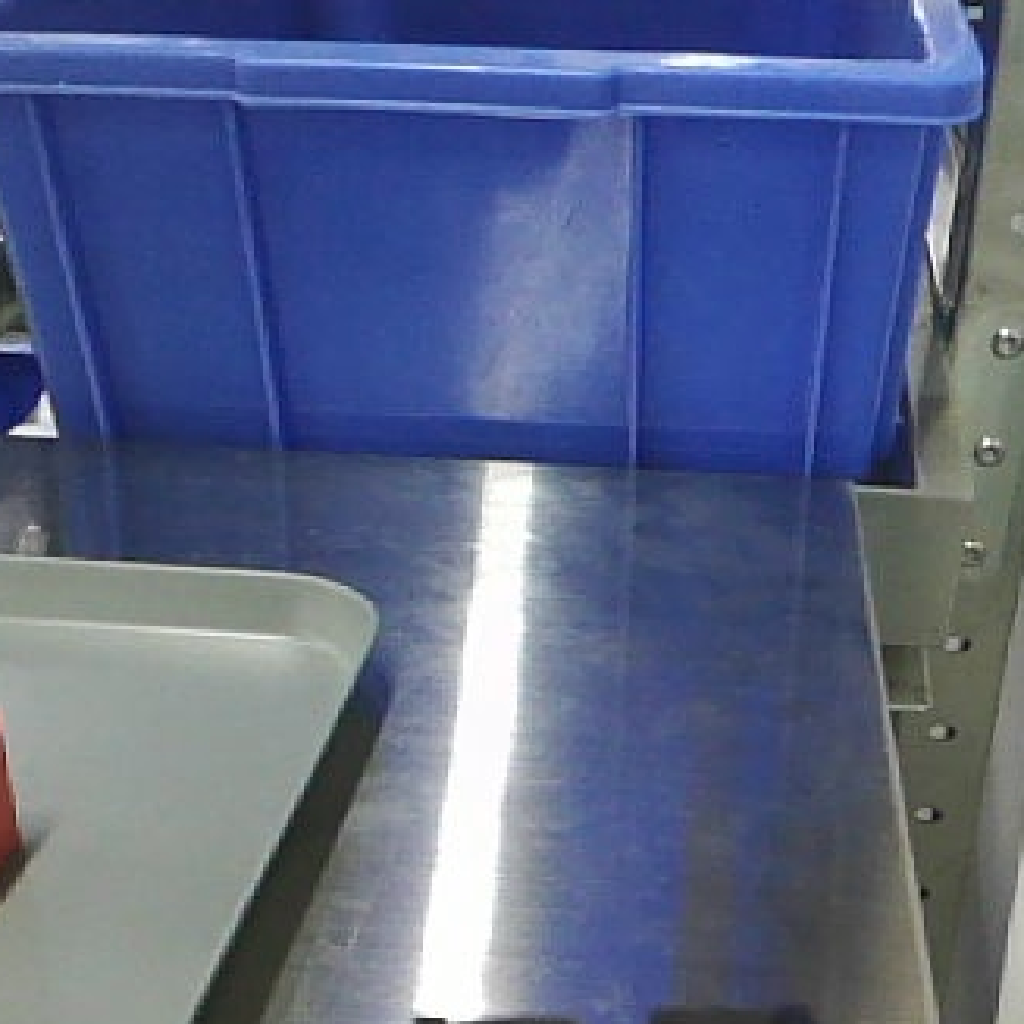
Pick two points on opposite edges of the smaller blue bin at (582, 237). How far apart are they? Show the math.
Actual span ≈ 32.2 cm
Edges: (10, 237), (919, 237)
Span in pixels = 919 - 10 = 909 px
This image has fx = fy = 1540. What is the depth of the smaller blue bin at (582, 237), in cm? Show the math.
Depth = focal length · actual span / span in pixels = 1540 · 32.2 / 909 = 54.6 cm
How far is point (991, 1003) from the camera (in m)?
0.892
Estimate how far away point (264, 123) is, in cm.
52.0
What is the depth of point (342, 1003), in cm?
31.4
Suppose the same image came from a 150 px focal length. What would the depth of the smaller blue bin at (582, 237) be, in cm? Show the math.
Depth = focal length · actual span / span in pixels = 150 · 32.2 / 909 = 5.3 cm
